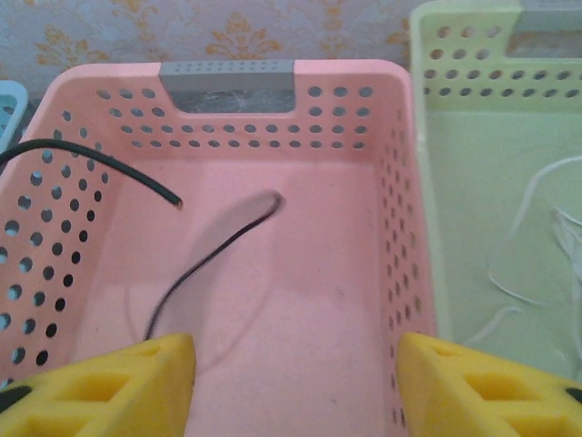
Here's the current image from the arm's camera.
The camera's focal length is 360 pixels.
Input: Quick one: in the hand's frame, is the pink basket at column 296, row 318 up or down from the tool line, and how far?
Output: 79 mm down.
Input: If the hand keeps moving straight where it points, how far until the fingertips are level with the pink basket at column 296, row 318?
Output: Approx. 100 mm.
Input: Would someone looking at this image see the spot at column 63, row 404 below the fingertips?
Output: Yep.
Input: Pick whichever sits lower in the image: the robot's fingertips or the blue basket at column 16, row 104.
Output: The robot's fingertips.
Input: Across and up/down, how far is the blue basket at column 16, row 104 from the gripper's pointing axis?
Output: 166 mm left, 40 mm up.
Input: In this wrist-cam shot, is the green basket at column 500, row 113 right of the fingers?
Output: Yep.
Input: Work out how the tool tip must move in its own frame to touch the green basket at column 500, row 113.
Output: 158 mm right, 25 mm up, 209 mm forward.
